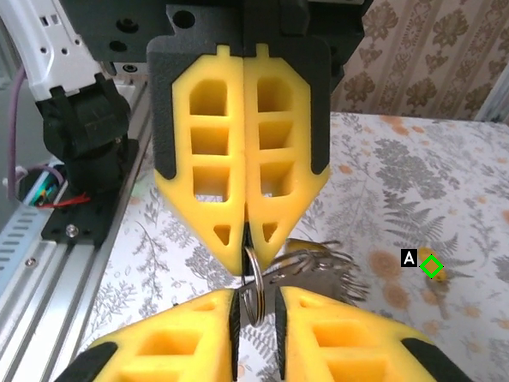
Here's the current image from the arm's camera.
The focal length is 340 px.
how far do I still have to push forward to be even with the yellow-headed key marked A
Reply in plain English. Along the tool axis, the yellow-headed key marked A sits beyond the tool tip by 24.2 cm.
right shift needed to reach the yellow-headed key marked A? Yes.
